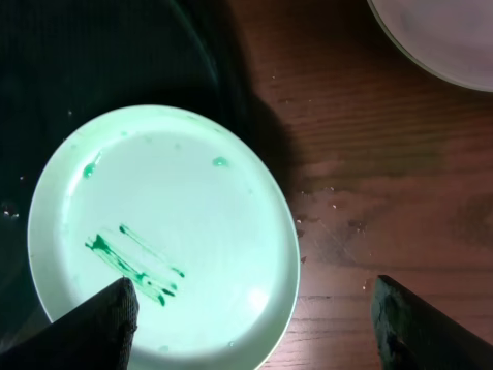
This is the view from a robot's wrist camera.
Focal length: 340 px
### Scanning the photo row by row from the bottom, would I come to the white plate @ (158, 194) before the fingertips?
No

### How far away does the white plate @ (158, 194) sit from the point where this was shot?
22.1 centimetres

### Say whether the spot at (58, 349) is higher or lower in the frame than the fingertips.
Lower

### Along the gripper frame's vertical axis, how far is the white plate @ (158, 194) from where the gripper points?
Down by 2.8 centimetres

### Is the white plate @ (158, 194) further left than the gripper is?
Yes

